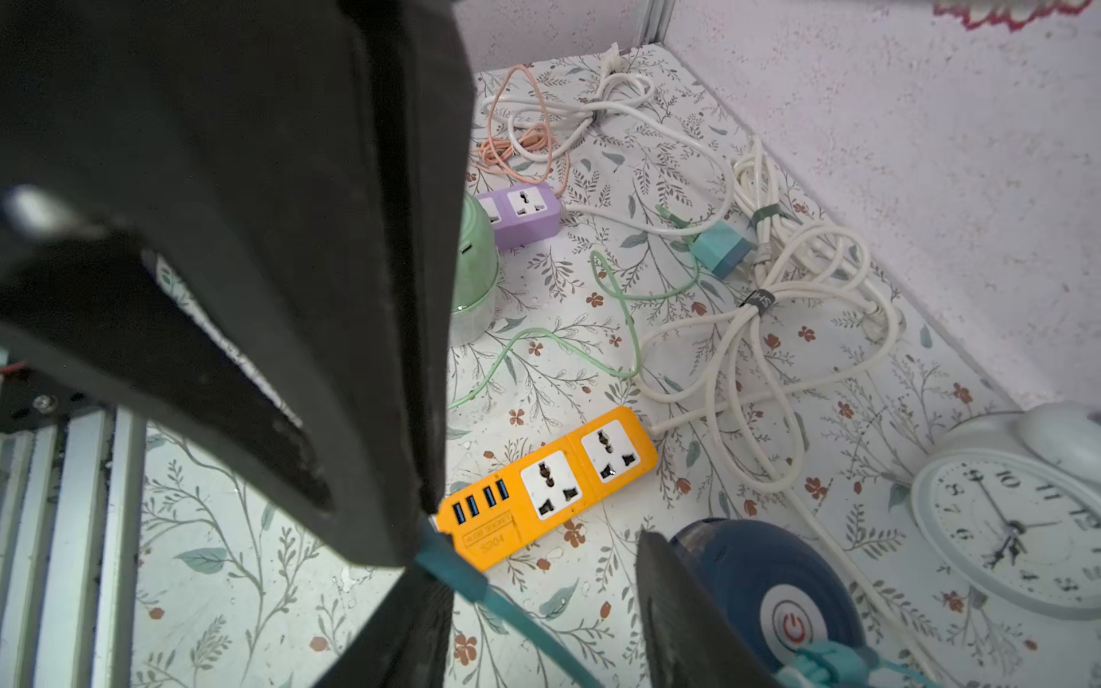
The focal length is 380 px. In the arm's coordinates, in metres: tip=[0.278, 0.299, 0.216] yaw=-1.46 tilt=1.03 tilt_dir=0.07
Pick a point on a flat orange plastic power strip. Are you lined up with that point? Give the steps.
Flat orange plastic power strip: pixel (547, 483)
Where the gripper would land if lowered vertically: (527, 582)
Offset right in the image ≈ 0.012 m
Offset up in the image ≈ 0.055 m
Image right, in the arm's axes = (cos(yaw), sin(yaw)) = (cos(-1.46), sin(-1.46)) = (0.111, -0.994)
Image up, in the arm's axes = (-sin(yaw), cos(yaw)) = (0.994, 0.111)
Move = offset right × image right + offset up × image up = 0.012 × (0.111, -0.994) + 0.055 × (0.994, 0.111) = (0.056, -0.006) m
New position = tip + move = (0.278, 0.299) + (0.056, -0.006) = (0.334, 0.293) m
Length of the move = √(0.056² + (-0.006)²) = 0.056 m
Lined up (within 0.02 m)? 0.056 ≥ 0.02, so no
